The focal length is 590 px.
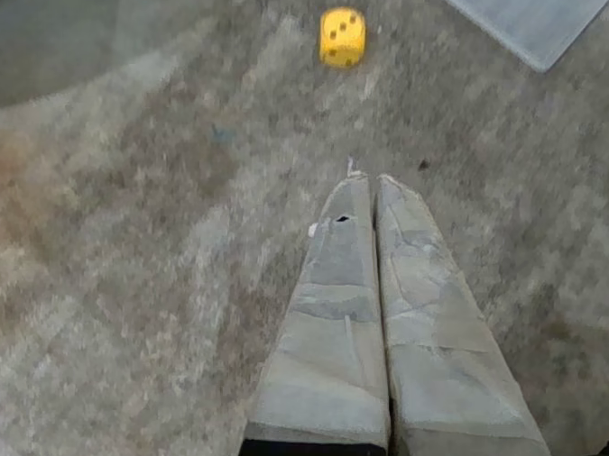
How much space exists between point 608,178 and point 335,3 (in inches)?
15.28

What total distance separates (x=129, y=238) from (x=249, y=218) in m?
0.133

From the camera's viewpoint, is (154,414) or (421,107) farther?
(421,107)

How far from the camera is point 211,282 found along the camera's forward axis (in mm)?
633

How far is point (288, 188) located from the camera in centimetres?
65.8

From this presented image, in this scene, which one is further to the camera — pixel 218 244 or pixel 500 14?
pixel 500 14

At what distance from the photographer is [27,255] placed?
0.636 metres

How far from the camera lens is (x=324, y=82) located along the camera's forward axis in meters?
0.688

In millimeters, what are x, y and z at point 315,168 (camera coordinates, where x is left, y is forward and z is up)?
(-13, 664, 68)

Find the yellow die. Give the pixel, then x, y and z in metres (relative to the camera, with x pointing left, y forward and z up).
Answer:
[342,36], at (-0.042, 0.646, 0.214)

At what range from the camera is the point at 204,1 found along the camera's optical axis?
0.709m

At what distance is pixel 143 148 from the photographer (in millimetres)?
665

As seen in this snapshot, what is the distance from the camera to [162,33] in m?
0.698

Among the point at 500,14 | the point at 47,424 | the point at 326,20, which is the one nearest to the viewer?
the point at 47,424

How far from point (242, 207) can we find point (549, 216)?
1.149ft

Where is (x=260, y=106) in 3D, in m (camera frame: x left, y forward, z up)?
(0.051, 0.679, 0.141)

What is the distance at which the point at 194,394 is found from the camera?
608 mm

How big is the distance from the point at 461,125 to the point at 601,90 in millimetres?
182
